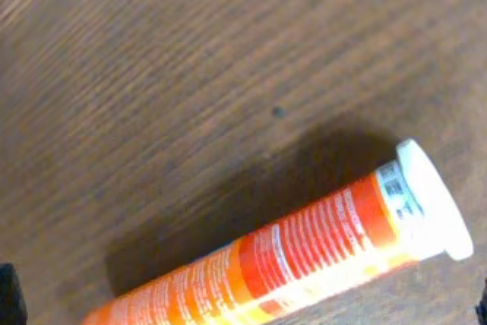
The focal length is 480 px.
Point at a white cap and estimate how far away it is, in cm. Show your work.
Position in the image: (420, 172)
Opposite edges: (404, 140), (463, 258)
Apparent span = √((463 − 404)² + (258 − 140)²) = 132 px
True span ≈ 3.7 cm
Distance = focal length × true span / apparent span = 480 × 3.7 / 132 = 13.5 cm
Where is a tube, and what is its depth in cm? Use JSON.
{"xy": [388, 221], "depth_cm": 12.7}
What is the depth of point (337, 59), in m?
0.158
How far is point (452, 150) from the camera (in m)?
0.152
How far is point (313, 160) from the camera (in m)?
0.166
